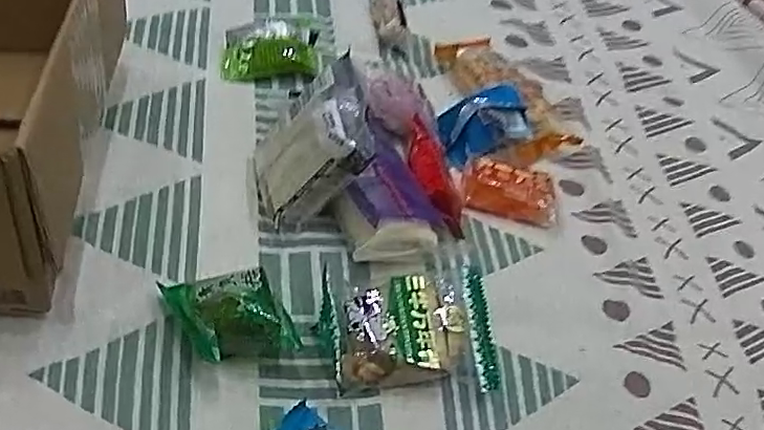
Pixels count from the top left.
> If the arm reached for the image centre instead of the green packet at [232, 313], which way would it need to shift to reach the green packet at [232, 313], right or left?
left
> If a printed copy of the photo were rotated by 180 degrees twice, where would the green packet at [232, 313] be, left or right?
left
